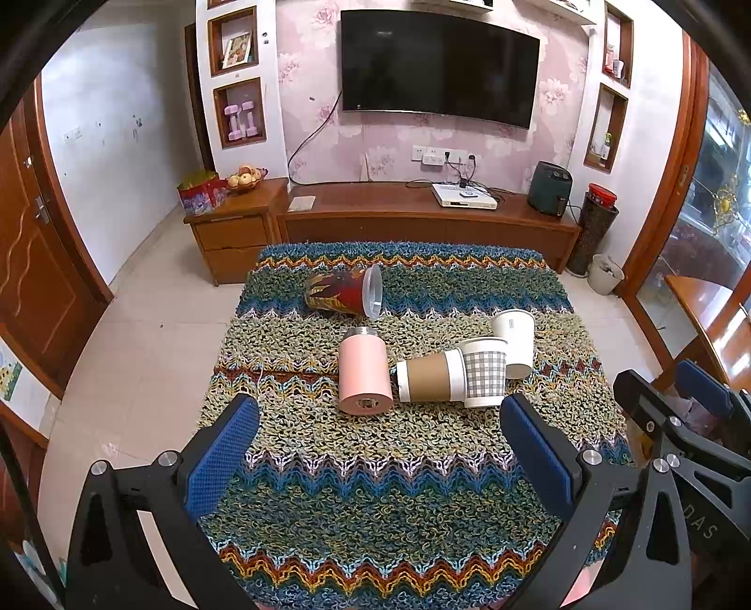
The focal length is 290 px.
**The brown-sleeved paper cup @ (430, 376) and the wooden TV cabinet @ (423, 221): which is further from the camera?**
wooden TV cabinet

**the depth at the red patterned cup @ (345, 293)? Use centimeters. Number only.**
43.2

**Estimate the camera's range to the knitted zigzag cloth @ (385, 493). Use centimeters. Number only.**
29.1

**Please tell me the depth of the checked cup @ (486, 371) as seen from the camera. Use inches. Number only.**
13.0

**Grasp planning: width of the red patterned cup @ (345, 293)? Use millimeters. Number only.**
68

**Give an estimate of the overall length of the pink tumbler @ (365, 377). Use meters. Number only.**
0.116

